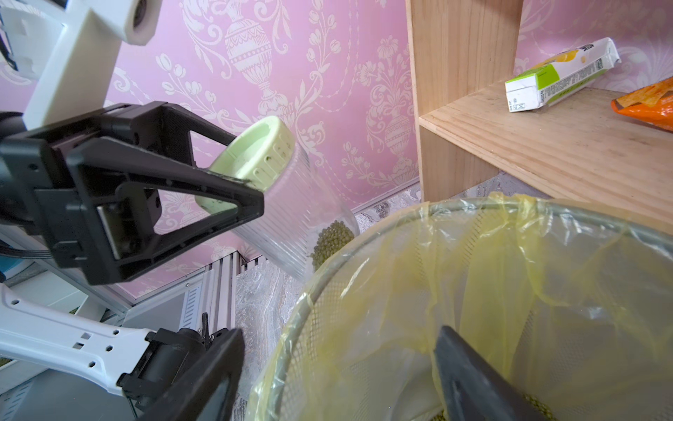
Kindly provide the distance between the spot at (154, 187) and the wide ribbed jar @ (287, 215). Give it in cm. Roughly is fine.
8 centimeters

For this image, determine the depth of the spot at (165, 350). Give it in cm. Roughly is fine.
32 centimeters

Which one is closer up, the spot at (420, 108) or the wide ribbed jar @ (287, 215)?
the wide ribbed jar @ (287, 215)

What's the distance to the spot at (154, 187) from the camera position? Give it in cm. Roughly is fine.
11 centimeters

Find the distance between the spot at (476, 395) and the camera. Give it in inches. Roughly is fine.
3 inches

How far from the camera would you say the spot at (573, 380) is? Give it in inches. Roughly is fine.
8 inches

